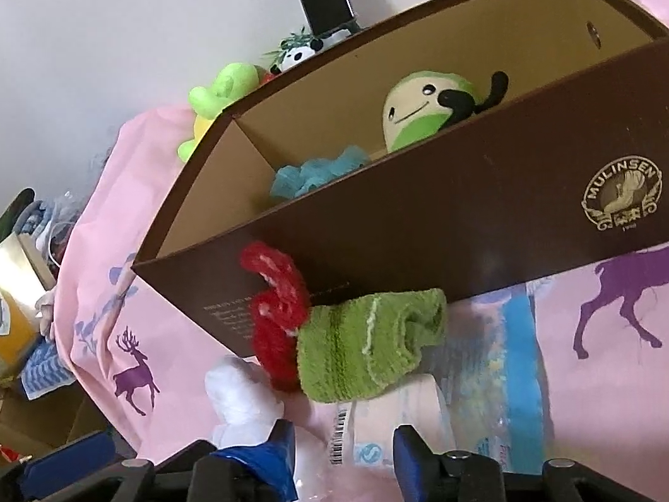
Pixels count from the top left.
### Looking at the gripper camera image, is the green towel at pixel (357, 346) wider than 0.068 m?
no

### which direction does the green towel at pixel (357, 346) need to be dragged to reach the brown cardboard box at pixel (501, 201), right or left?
right

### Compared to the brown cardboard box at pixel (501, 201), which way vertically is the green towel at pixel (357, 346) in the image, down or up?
down

